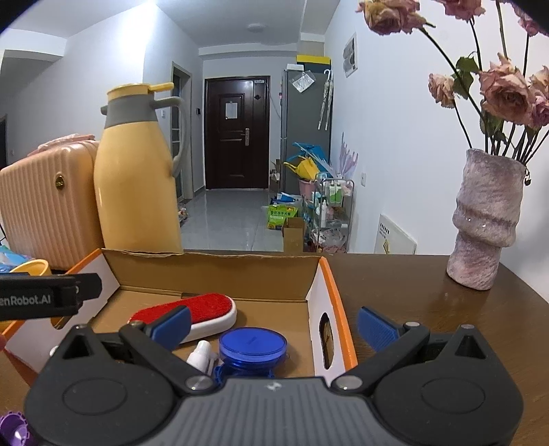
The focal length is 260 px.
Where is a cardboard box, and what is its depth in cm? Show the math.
Pixel: (294, 226)
Endpoints: (282, 235), (303, 235)
Apparent span = 303 - 282 = 21 px
Actual span ≈ 16.8 cm
Depth = focal length * actual span / apparent span = 260 * 16.8 / 21 = 208.0 cm
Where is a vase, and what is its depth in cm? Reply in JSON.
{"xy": [487, 214], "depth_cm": 30.1}
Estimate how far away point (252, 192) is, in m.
4.36
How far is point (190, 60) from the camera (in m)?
3.08
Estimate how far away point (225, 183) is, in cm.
443.7
